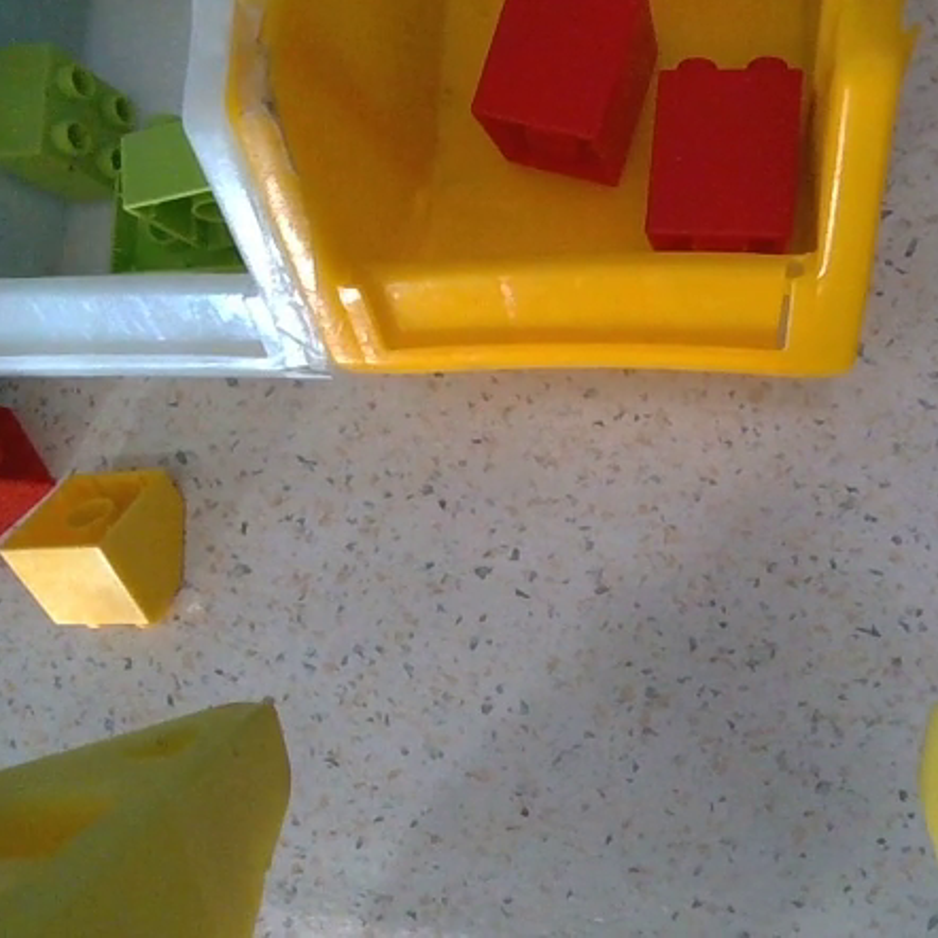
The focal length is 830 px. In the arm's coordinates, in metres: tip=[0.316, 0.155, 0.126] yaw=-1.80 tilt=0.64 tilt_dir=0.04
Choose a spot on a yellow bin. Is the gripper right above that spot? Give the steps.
Yellow bin: at (559, 289)
Spot straight below the gripper: (690, 647)
Error right in the picture: about -0.022 m
Error up in the picture: about 0.079 m
Picture right, in the arm's axes = (cos(yaw), sin(yaw)) = (cos(-1.80), sin(-1.80)) = (-0.227, -0.974)
Picture up, in the arm's axes = (-sin(yaw), cos(yaw)) = (0.974, -0.227)
Move = error right * picture right + error up * picture up = -0.022 * (-0.227, -0.974) + 0.079 * (0.974, -0.227) = (0.082, 0.003) m
Goal = tip + move = (0.316, 0.155) + (0.082, 0.003) = (0.398, 0.158) m
Length of the move = sqrt(0.082^2 + 0.003^2) = 0.082 m
Lined up (within 0.02 m)? 0.082 >= 0.02, so no
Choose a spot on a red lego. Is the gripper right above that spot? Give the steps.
Red lego: at (569, 68)
Spot straight below the gripper: (690, 647)
Error right in the picture: about -0.020 m
Error up in the picture: about 0.132 m
Picture right, in the arm's axes = (cos(yaw), sin(yaw)) = (cos(-1.80), sin(-1.80)) = (-0.227, -0.974)
Picture up, in the arm's axes = (-sin(yaw), cos(yaw)) = (0.974, -0.227)
Move = error right * picture right + error up * picture up = -0.020 * (-0.227, -0.974) + 0.132 * (0.974, -0.227) = (0.133, -0.010) m
Goal = tip + move = (0.316, 0.155) + (0.133, -0.010) = (0.449, 0.145) m
Length of the move = sqrt(0.133^2 + (-0.010)^2) = 0.133 m
Lined up (within 0.02 m)? 0.133 >= 0.02, so no
